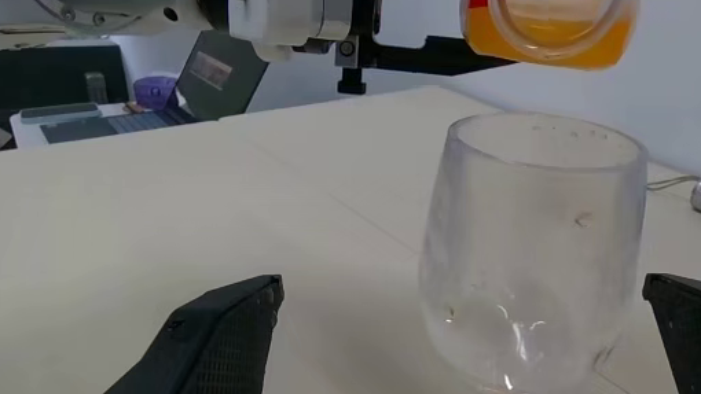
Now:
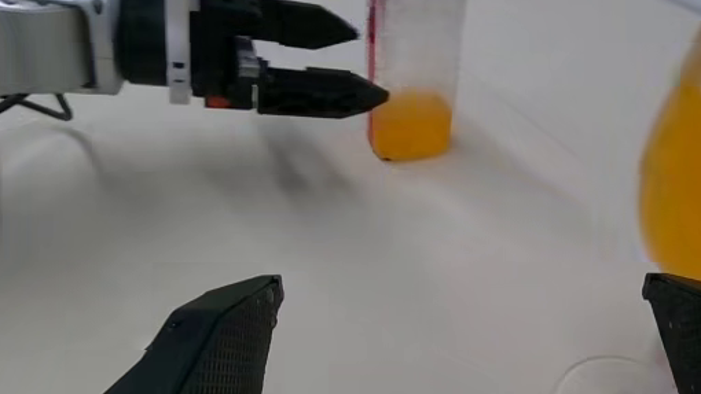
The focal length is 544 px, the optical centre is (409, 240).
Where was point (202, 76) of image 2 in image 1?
moved
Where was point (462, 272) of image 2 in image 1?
[316, 388]
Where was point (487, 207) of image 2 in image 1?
[341, 321]
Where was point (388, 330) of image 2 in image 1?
out of view
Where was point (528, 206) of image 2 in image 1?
[380, 315]
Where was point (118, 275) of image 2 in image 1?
out of view
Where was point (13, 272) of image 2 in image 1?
out of view
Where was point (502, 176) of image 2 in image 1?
[356, 289]
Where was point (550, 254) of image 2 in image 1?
[400, 359]
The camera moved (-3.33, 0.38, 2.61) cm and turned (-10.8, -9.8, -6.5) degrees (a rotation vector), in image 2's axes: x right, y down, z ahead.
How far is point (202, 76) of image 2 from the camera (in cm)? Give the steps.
Same point in image 1: it moved, so can't triangulate
Estimated depth ≈ 30.2 cm
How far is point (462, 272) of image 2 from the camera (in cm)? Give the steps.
Same point in image 1: (316, 388)
Lens distortion: small
With the camera's turn undone = (316, 388) rotated by (10.8, 9.8, 6.5) degrees = (402, 275)
Parallax in x = 402 − 462 = -60 px
Pixels from centre = 402 − 409 = -7 px
Depth = (focal length × move right − pixels from centre × move ahead) / parallax = (544 × (-3.33) − (-7) × 2.61) / (-60) = (-1811.52 − (-18.27)) / (-60) = -1793.25 / (-60) = 29.9 cm
